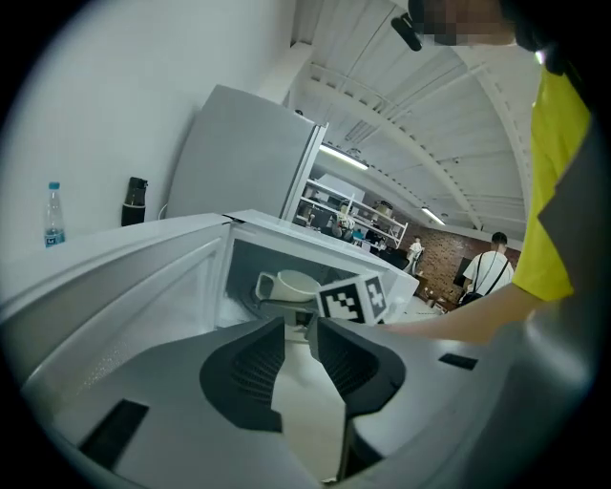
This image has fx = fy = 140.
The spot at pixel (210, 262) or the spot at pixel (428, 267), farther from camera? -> the spot at pixel (428, 267)
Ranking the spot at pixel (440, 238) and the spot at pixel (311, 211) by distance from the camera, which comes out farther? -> the spot at pixel (440, 238)
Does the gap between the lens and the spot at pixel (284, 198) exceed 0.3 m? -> yep
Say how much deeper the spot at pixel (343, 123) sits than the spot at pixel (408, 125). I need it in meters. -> around 0.65 m
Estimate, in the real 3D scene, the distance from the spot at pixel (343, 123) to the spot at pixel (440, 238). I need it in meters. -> around 4.49 m
